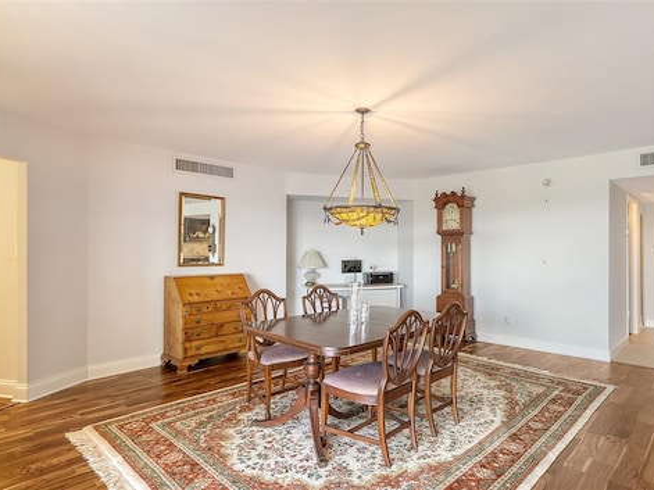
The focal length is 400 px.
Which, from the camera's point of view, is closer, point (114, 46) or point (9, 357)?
point (114, 46)

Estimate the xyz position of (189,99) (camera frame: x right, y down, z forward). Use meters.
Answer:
(-1.02, -1.09, 3.09)

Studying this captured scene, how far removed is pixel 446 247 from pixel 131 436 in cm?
434

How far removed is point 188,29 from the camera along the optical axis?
213 centimetres

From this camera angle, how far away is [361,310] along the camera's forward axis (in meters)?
3.30

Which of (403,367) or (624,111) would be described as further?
(624,111)

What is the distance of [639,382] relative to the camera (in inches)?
143

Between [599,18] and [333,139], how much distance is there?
2.54 meters

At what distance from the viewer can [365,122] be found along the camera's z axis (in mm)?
3488

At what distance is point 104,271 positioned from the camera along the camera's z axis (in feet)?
14.3

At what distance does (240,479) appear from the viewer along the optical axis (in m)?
2.28

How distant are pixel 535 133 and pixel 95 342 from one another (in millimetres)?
4847

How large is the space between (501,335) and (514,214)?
167 centimetres

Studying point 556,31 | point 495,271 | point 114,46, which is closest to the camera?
point 556,31

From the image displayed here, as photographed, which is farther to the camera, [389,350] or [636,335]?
[636,335]

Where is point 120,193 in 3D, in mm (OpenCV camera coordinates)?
(-2160, -543, 4425)

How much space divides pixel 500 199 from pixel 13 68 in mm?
5139

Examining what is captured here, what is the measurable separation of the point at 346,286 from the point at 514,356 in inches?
108

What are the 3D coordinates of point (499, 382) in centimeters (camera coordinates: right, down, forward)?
(167, 133, 372)

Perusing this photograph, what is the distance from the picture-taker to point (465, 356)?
4662 millimetres

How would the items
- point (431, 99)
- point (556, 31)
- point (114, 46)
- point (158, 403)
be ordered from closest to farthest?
point (556, 31) → point (114, 46) → point (431, 99) → point (158, 403)

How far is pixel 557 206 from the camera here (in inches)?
189

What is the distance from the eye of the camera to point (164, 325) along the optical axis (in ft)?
15.3
